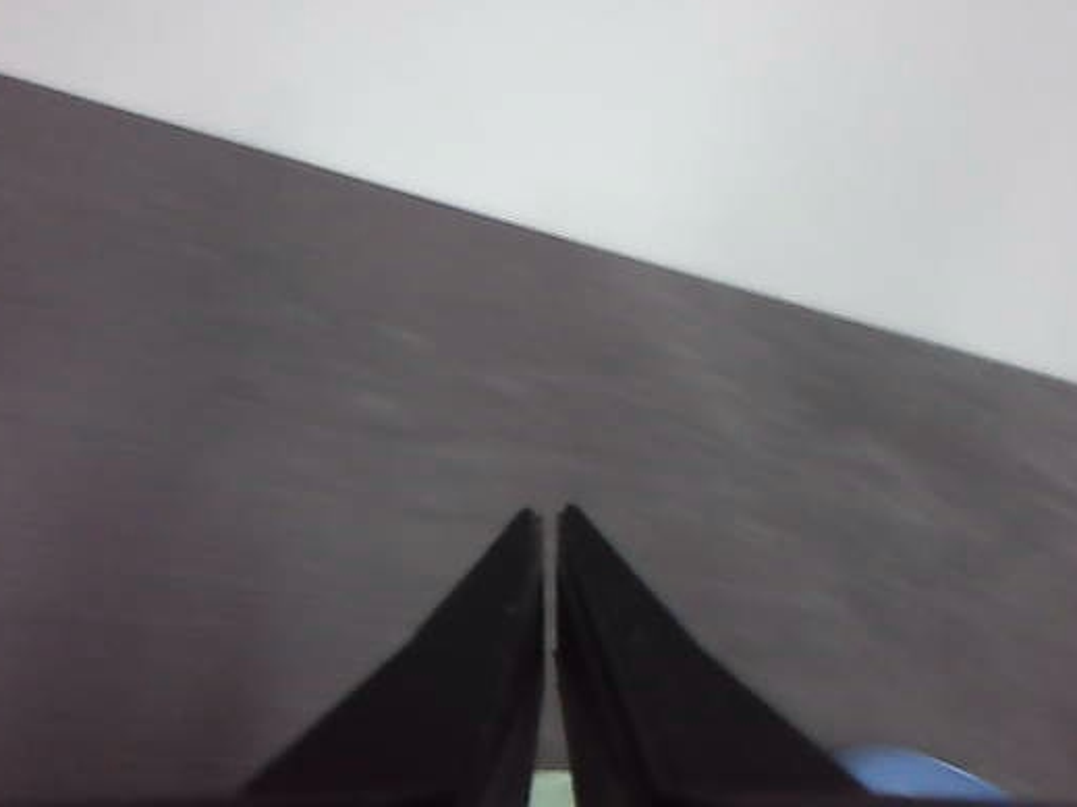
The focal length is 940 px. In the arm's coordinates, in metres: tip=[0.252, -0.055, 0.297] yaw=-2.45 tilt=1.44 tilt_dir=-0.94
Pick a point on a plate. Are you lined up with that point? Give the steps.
Plate: at (918, 772)
Spot straight below the gripper: below the picture
Error right in the picture ≈ 0.300 m
Error up in the picture ≈ 0.209 m
Picture right, in the arm's axes = (cos(yaw), sin(yaw)) = (cos(-2.45), sin(-2.45)) = (-0.770, -0.638)
Picture up, in the arm's axes = (-sin(yaw), cos(yaw)) = (0.638, -0.770)
Move = error right × picture right + error up × picture up = 0.300 × (-0.770, -0.638) + 0.209 × (0.638, -0.770) = (-0.098, -0.352) m
New position = tip + move = (0.252, -0.055) + (-0.098, -0.352) = (0.154, -0.407) m
Distance to move = √((-0.098)² + (-0.352)²) = 0.365 m
Lined up (within 0.02 m)? 0.365 ≥ 0.02, so no
